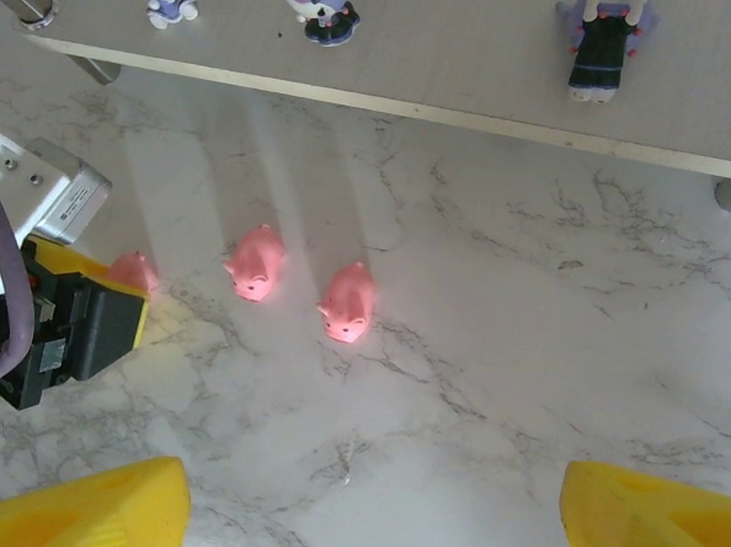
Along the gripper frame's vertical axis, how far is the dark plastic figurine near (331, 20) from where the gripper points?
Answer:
up: 100 mm
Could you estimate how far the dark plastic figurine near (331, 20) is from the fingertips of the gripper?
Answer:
251 mm
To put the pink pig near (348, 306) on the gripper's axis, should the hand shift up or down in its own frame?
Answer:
down
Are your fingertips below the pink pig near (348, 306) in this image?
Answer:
yes
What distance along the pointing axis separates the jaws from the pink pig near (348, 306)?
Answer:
190 mm
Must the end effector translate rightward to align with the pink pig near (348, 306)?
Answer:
no
